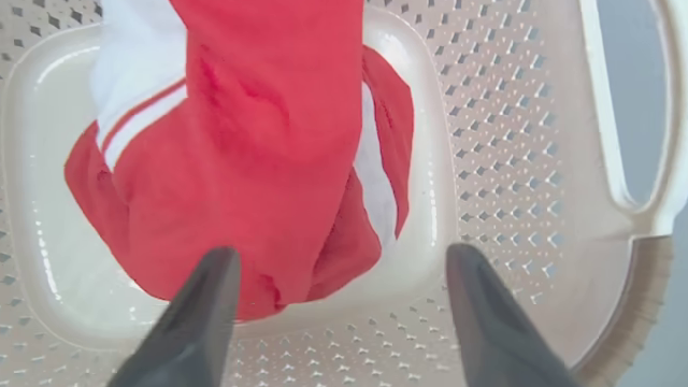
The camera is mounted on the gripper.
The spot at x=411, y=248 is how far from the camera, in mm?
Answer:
Roughly 336mm.
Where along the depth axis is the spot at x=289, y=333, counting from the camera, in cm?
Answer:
Close to 31.8cm.
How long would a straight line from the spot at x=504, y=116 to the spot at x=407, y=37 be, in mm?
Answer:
Straight line: 82mm.
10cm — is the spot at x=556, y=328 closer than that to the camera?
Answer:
No.
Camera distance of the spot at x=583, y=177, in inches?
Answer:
9.4in, roughly.
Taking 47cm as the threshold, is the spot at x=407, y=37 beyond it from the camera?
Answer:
No.
